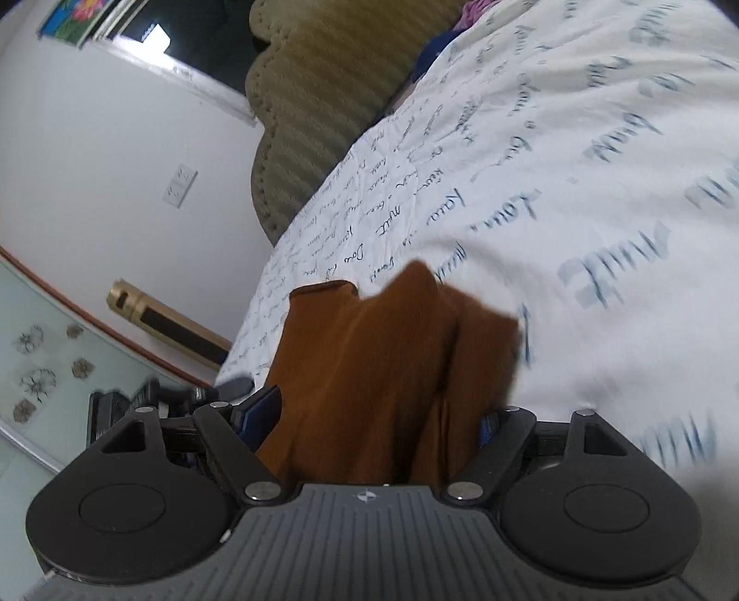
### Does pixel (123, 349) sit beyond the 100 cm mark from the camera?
yes

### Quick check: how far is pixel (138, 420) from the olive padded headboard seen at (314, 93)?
139.8 cm

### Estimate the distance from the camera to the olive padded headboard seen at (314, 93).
115.3 cm

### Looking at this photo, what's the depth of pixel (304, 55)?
108.5 cm

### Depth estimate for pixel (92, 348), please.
113.9 cm

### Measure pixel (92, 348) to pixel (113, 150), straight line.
86.9 cm

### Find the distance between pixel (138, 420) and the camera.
7.4 cm

